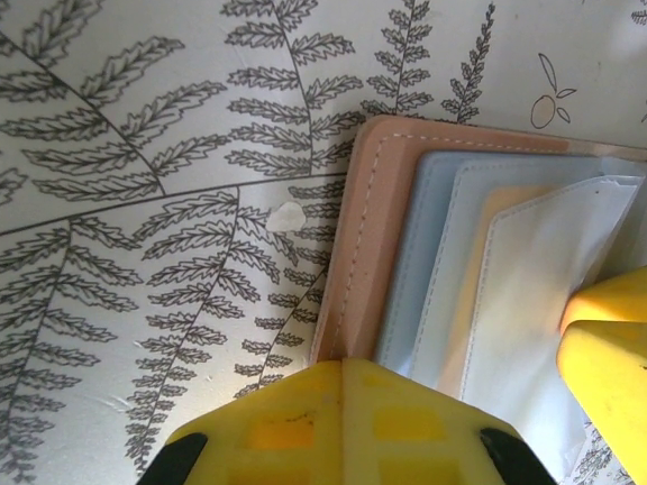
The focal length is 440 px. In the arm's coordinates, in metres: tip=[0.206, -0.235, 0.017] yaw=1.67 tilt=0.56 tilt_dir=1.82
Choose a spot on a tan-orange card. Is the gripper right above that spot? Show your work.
Tan-orange card: at (480, 244)
Going straight down, the gripper lands at: (333, 371)
Gap right in the image ≈ 0.037 m
Gap up in the image ≈ 0.023 m
Image right, in the arm's axes = (cos(yaw), sin(yaw)) = (cos(1.67), sin(1.67)) = (-0.099, 0.995)
Image up, in the arm's axes = (-sin(yaw), cos(yaw)) = (-0.995, -0.099)
Move = gap right × image right + gap up × image up = 0.037 × (-0.099, 0.995) + 0.023 × (-0.995, -0.099) = (-0.027, 0.035) m
Goal = tip + move = (0.206, -0.235) + (-0.027, 0.035) = (0.179, -0.200) m
Length of the move = √((-0.027)² + 0.035²) = 0.044 m
Lined up (within 0.02 m)? 0.044 ≥ 0.02, so no
